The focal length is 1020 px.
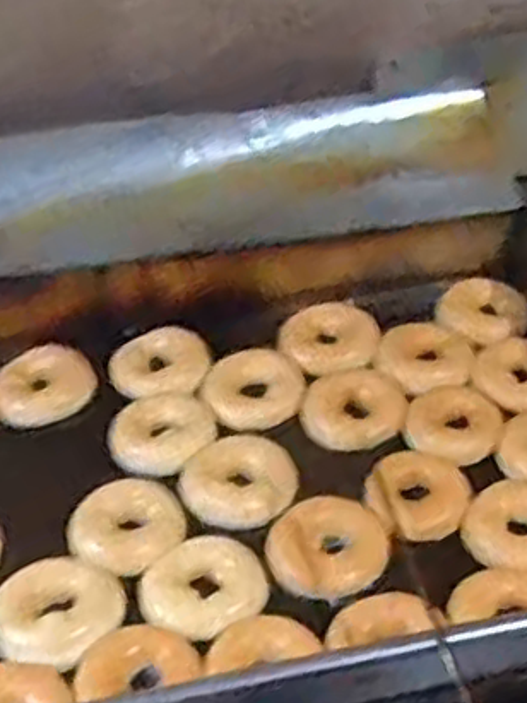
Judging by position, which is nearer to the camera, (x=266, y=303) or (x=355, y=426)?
(x=355, y=426)

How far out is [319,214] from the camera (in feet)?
3.419

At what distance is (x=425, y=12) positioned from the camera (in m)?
1.016

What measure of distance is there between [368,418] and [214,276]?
234 millimetres

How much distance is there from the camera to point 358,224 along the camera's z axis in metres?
1.042

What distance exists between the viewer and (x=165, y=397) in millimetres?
954

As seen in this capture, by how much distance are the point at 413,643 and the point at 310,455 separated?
0.294 m

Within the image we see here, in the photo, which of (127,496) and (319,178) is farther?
(319,178)

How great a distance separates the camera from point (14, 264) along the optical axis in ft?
3.367

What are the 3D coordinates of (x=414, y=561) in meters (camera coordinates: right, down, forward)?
(0.123, 0.171, 0.809)

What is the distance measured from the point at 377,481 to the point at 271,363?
0.586ft

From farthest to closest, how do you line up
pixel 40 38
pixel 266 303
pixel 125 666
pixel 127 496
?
pixel 266 303
pixel 40 38
pixel 127 496
pixel 125 666

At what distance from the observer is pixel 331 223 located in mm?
1043

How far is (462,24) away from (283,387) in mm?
414

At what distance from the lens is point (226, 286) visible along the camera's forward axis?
1.053 metres

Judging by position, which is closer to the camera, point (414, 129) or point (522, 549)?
point (522, 549)

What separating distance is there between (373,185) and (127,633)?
506 millimetres

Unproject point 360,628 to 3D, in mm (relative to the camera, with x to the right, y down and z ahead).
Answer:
(71, 205, 737)

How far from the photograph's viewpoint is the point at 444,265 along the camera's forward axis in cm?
104.5

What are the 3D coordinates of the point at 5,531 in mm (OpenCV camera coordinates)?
(-211, 149, 852)

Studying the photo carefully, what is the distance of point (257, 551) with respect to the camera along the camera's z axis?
81.8 cm

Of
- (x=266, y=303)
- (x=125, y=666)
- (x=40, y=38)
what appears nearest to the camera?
(x=125, y=666)

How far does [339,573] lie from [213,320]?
0.350 m
